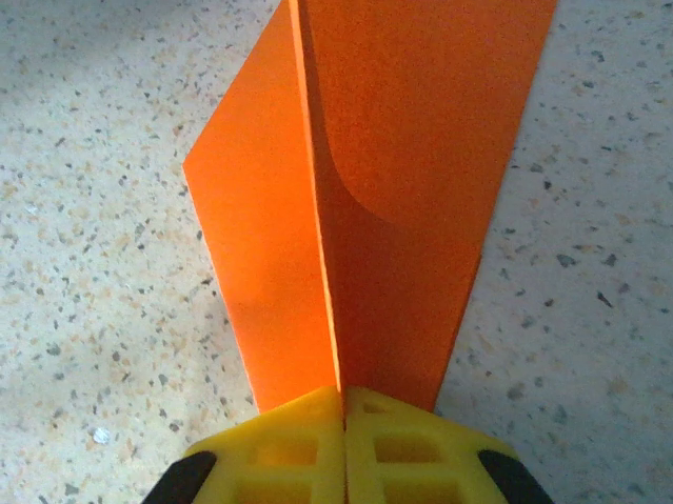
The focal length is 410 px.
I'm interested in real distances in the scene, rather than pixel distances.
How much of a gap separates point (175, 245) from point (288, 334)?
0.150 feet

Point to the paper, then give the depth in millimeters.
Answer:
(411, 157), 116 millimeters

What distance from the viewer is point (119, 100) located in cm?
15.1

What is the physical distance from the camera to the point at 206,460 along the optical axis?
0.062 meters

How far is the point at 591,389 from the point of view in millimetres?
89

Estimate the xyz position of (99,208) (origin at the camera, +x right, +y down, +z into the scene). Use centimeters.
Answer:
(-7.7, -1.4, 13.4)

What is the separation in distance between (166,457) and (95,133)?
0.113m

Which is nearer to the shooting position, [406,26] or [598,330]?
[598,330]

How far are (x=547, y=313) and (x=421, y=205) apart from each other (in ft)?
0.133

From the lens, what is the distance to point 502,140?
11.4 centimetres

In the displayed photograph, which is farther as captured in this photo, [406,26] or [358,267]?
[406,26]

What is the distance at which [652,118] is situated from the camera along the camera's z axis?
109 mm

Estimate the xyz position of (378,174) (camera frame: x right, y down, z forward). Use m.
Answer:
(0.012, -0.022, 0.116)

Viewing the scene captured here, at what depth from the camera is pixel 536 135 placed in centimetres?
11.4

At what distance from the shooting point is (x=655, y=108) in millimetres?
110

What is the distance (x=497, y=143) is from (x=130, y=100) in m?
0.128

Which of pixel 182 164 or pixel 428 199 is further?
pixel 182 164

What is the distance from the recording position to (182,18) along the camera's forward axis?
16.2 cm
